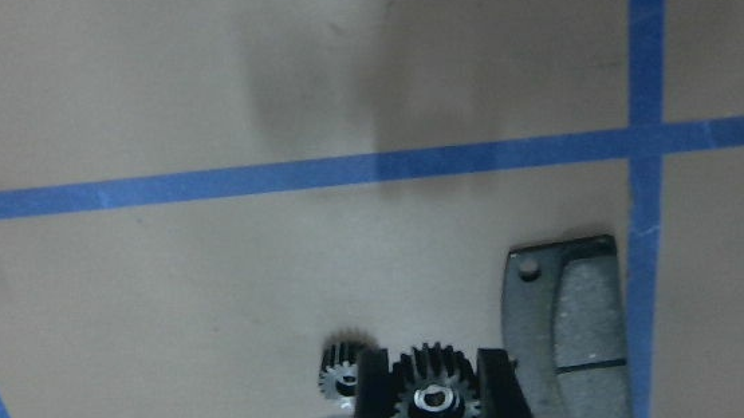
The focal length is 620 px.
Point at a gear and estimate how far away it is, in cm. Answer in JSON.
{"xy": [432, 377], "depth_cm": 14.2}
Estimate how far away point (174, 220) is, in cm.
20.4
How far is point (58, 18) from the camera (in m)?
0.18
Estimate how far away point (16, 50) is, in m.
0.18
